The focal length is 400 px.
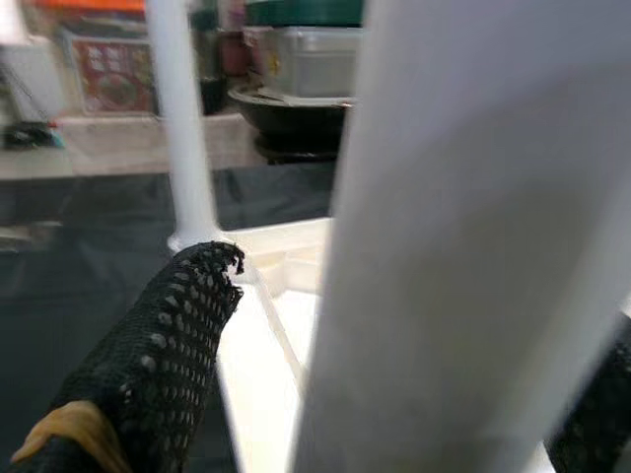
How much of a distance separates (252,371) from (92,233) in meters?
0.31

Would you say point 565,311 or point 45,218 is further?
point 45,218

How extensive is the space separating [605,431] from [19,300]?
429mm

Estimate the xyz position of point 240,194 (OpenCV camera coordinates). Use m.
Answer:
(-0.116, -0.054, 0.586)

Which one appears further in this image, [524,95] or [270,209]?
[270,209]

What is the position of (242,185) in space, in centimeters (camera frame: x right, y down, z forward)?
(-11.9, -7.1, 61.7)

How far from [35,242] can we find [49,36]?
2.827ft

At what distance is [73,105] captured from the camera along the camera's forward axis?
1088mm

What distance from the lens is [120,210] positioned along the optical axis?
525 mm

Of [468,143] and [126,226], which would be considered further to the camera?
[126,226]

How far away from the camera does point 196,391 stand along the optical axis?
2.71 inches

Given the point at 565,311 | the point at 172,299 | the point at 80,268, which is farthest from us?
the point at 80,268

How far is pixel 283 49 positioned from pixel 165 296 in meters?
0.93

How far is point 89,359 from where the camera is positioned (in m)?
0.06

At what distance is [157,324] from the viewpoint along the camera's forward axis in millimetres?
65

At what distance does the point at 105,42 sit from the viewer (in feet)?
3.31

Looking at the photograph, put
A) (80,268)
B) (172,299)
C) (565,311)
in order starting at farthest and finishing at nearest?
1. (80,268)
2. (172,299)
3. (565,311)

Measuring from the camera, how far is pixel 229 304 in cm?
8.8

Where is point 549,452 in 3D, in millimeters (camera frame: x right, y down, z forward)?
(37, 35, 63)

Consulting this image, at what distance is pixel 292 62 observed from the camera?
2.829 feet

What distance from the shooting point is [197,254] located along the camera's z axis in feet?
0.29

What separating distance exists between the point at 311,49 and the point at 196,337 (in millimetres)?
853

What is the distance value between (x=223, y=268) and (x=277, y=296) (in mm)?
271
